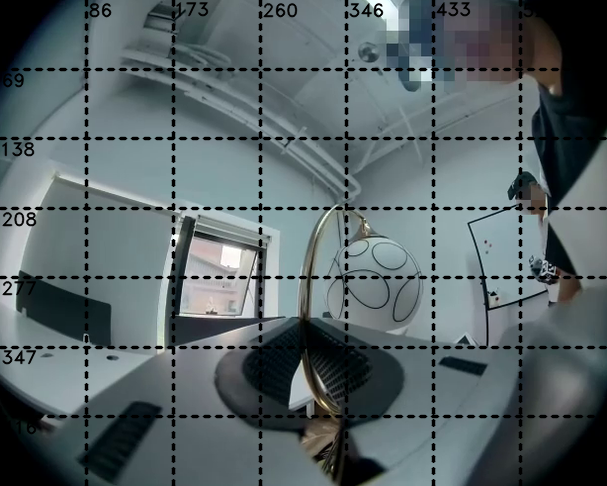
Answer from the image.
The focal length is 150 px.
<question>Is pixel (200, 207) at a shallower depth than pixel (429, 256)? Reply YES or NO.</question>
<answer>YES.</answer>
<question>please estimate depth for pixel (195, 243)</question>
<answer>The camera depth at pixel (195, 243) is 1.09 m.</answer>
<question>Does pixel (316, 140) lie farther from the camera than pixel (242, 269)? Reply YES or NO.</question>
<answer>YES.</answer>
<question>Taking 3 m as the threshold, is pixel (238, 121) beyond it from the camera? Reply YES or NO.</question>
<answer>NO.</answer>
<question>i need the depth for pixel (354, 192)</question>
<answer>The image puts pixel (354, 192) at a depth of 2.15 m.</answer>
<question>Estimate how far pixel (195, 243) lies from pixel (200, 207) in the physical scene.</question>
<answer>Going straight from pixel (200, 207) to pixel (195, 243) covers 0.34 m.</answer>
